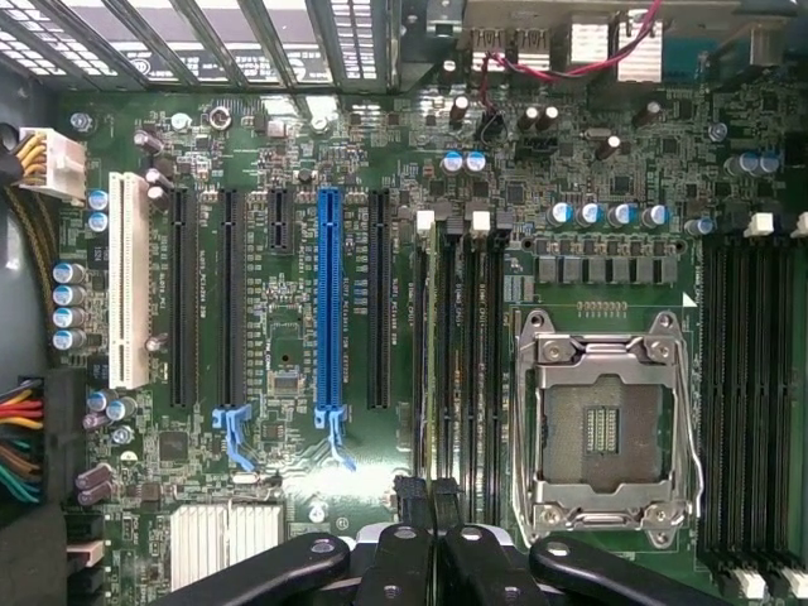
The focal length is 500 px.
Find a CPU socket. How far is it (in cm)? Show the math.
Location: (604, 457)
Opposite edges: (605, 529), (608, 335)
Apparent size = √((608 − 605)² + (529 − 335)²) = 194 px
Real size ≈ 8.3 cm
Distance = focal length × real size / apparent size = 500 × 8.3 / 194 = 21.4 cm
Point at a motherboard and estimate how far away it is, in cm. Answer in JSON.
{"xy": [341, 299], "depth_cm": 21.0}
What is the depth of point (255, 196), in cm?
21.0
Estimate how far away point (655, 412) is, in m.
0.212
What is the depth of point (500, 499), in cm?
21.2
